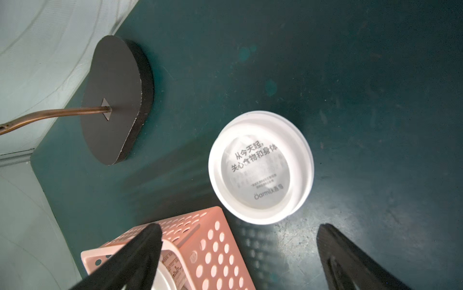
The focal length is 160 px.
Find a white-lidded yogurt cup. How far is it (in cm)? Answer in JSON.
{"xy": [262, 136], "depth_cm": 9.5}
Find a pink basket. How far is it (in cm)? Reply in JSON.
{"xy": [196, 234], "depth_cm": 17.0}
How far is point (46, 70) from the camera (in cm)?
29.3
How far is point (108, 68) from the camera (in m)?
0.245
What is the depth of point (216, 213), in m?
0.206
